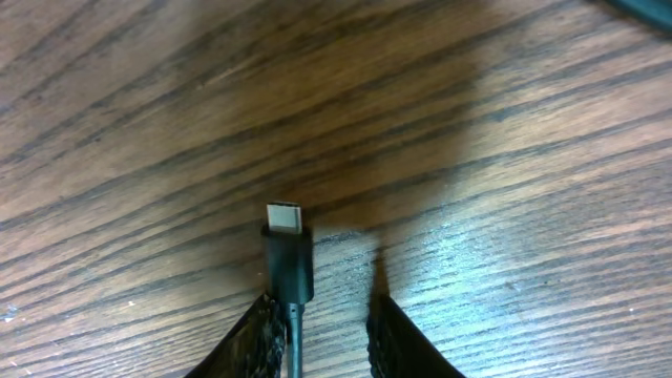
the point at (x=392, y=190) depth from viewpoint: 80 millimetres
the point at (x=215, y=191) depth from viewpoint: 82 millimetres
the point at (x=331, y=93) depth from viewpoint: 71 millimetres
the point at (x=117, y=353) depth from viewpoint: 109 millimetres
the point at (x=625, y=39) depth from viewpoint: 64 millimetres
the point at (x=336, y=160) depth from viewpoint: 77 millimetres
